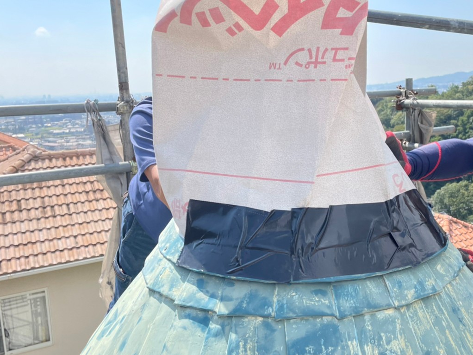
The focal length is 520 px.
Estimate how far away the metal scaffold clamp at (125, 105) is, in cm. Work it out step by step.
Edge pixels: (115, 102), (138, 102)
Real size ≈ 18.1 cm
Size in the image = 138 − 115 = 23 px
Distance = focal length × real size ÷ size in the image = 520 × 18.1 ÷ 23 = 409.2 cm
